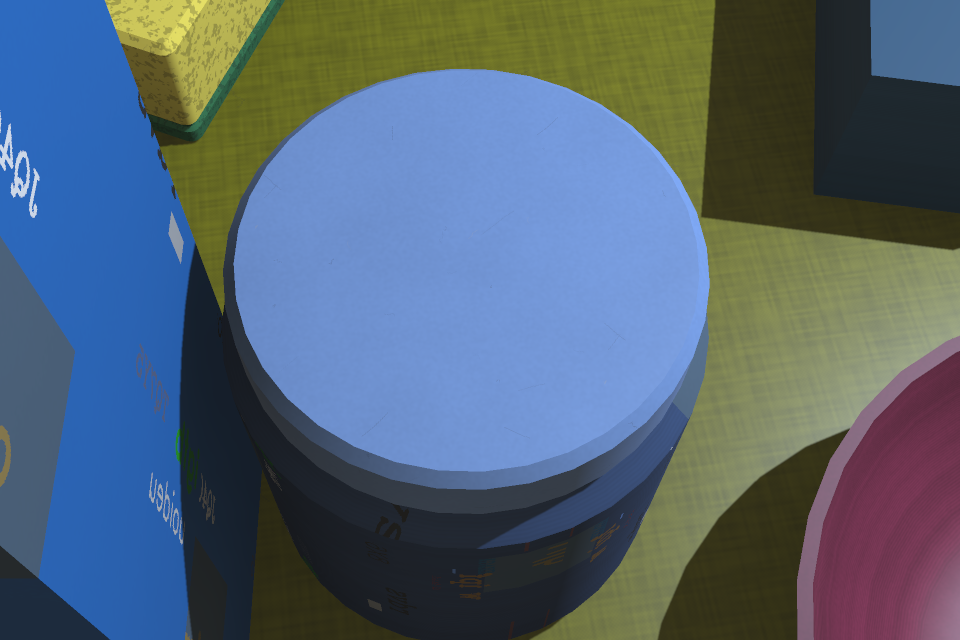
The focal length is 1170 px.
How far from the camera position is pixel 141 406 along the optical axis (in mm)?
162

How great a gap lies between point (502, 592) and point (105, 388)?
90 millimetres

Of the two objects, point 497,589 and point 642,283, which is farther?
point 497,589

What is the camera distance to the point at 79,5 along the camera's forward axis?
136 millimetres

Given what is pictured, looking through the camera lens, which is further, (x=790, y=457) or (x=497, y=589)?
(x=790, y=457)

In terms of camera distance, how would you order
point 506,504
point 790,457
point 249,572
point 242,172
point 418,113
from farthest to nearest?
point 242,172 → point 790,457 → point 249,572 → point 418,113 → point 506,504

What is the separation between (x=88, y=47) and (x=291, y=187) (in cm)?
5.3

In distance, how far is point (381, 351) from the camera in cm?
17.6

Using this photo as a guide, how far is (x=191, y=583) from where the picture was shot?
193mm

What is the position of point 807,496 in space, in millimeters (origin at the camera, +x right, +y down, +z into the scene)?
(74, 40, 266)

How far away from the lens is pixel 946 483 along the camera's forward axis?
255mm

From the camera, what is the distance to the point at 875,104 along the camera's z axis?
27.0cm

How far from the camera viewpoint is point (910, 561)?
25.0cm

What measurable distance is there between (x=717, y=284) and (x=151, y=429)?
0.165m

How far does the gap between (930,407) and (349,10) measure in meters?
0.188

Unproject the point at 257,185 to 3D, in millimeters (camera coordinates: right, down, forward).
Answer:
(-36, -22, 189)

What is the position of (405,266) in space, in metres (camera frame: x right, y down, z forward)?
(-0.012, -0.008, 0.183)

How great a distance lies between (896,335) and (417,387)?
0.158 metres

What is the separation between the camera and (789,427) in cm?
27.4

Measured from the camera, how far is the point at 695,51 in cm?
32.6

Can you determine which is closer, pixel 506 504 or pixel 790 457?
pixel 506 504

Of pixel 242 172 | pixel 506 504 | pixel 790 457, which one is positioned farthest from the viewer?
pixel 242 172

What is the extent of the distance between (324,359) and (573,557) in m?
0.060
